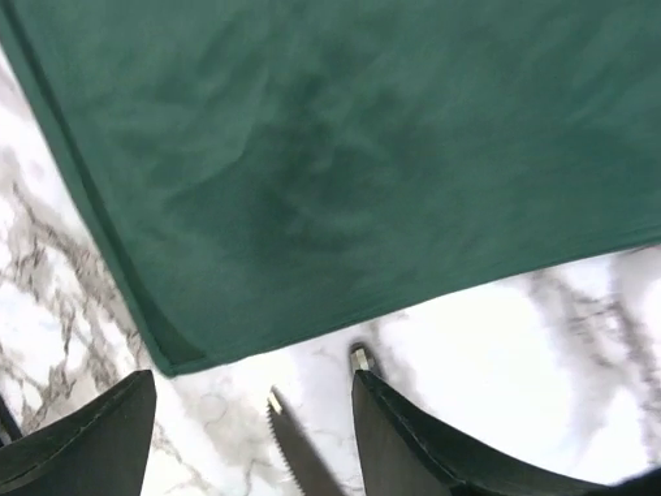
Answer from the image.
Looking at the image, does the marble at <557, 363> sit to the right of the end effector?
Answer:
Yes
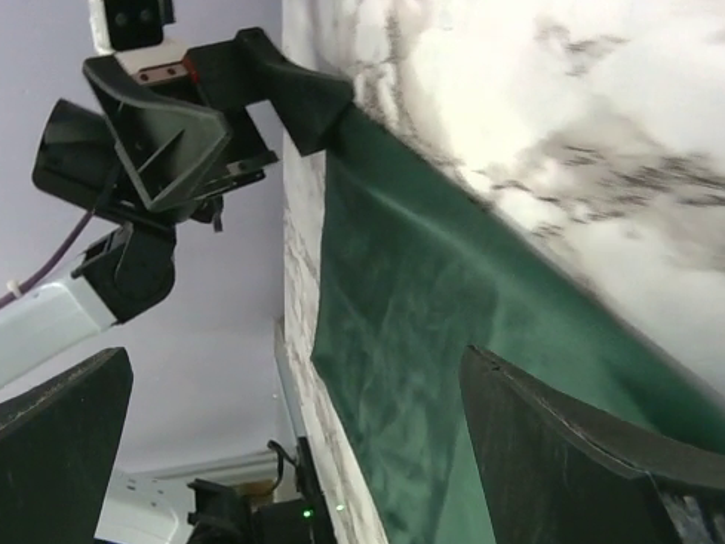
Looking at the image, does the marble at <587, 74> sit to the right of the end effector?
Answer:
Yes
